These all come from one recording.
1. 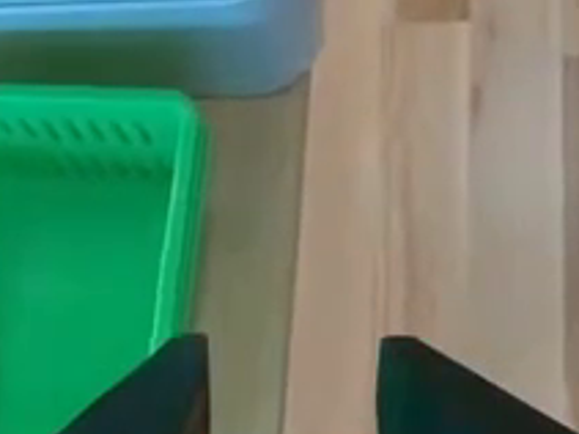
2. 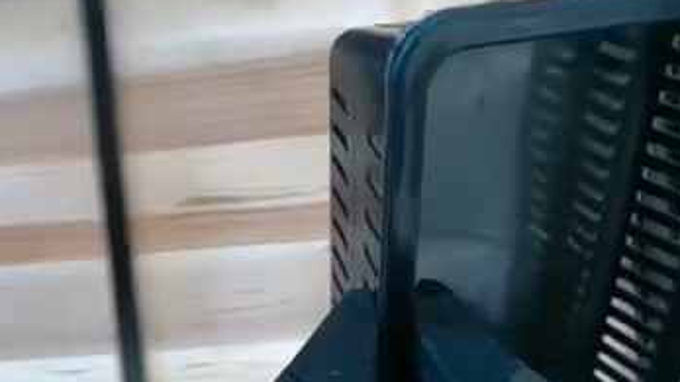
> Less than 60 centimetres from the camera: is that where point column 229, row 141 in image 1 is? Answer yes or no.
yes
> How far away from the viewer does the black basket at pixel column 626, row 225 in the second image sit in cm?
approximately 17.3 centimetres
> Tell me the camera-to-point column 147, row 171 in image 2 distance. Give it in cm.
approximately 27.5 centimetres
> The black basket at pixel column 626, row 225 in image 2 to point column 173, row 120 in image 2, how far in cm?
approximately 18.4 centimetres
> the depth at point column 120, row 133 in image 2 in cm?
approximately 27.5 centimetres
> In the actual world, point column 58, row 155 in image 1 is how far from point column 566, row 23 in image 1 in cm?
approximately 28.4 centimetres
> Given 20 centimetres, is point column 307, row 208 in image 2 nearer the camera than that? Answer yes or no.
no
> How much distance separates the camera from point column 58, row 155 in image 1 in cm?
approximately 28.4 centimetres
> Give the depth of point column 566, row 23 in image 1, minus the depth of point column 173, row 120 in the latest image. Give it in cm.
18.3 centimetres
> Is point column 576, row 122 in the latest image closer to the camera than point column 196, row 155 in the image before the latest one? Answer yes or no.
yes
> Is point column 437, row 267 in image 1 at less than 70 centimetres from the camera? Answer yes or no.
yes
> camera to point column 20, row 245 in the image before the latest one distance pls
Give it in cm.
approximately 30.0 centimetres
